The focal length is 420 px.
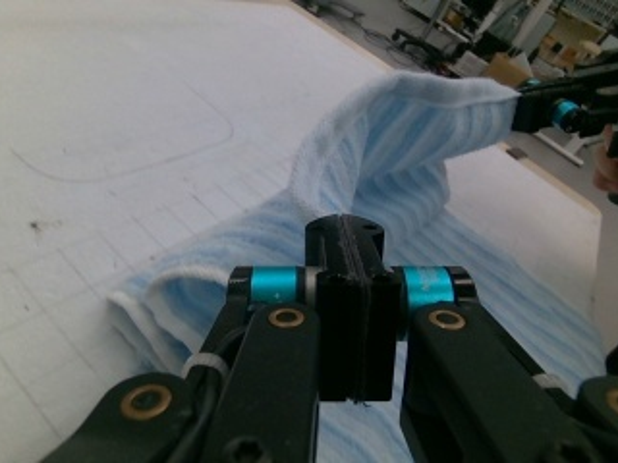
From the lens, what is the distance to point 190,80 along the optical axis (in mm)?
335

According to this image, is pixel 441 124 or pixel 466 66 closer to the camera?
pixel 441 124

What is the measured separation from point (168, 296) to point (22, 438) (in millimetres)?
62

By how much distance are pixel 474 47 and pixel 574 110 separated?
3579 millimetres

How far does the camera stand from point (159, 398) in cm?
5.5

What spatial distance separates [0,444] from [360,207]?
0.196 m

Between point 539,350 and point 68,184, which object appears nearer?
point 68,184

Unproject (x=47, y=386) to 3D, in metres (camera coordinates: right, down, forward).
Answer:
(-0.090, 0.054, 0.142)

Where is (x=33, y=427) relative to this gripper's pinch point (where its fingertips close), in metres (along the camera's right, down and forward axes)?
(-0.096, 0.056, 0.018)

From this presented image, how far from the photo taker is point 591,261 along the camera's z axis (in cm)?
39.7

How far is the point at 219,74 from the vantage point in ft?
1.192

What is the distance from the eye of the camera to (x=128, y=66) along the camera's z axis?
0.313 m

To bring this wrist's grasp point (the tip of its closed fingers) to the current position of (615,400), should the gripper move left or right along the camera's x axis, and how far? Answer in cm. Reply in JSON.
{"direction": "right", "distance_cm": 3.3}

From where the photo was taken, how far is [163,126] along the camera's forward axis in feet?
0.904

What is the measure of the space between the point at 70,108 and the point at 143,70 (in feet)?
0.277

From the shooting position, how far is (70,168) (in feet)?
0.709

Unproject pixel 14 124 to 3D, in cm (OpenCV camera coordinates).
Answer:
(-16.1, -5.8, 22.3)

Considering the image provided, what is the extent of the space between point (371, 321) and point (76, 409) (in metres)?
0.118

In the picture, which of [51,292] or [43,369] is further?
[51,292]

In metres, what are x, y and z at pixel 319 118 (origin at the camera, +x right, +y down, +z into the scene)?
(0.009, -0.102, 0.377)

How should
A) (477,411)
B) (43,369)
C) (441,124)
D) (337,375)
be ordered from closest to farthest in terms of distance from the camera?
(477,411) < (337,375) < (43,369) < (441,124)

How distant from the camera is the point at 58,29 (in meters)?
0.310

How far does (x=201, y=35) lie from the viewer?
409mm

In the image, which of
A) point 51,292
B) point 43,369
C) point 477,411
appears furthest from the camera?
point 51,292

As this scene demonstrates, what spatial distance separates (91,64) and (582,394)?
337 mm

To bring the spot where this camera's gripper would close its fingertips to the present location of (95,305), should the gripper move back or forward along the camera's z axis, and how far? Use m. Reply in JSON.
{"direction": "forward", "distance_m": 0.056}

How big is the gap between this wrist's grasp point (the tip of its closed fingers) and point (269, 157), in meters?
0.199
